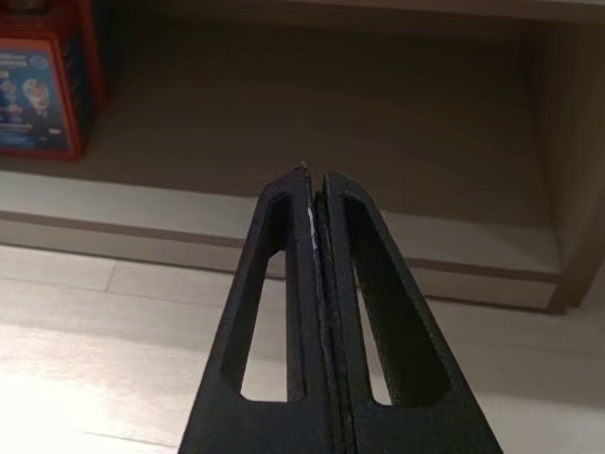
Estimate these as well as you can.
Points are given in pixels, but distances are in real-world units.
How far off is the spot at pixel (163, 99) from the spot at pixel (481, 103)? No need to be exact.
~486 mm.
Is the spot at pixel (426, 74) more than 700 mm from where the picture was taken? Reply YES or NO.
YES.
Estimate the camera's range to the spot at pixel (298, 120). No need to be exact.
~1053 mm.
How far is the spot at pixel (445, 70) from where the picture was taken? No need to be exact.
~1142 mm.
dist the spot at pixel (17, 434) to the spot at pixel (298, 120)? No need to be exact.
~575 mm.
Need depth of the spot at pixel (286, 114) from the camera. No need to be exact.
~1064 mm.
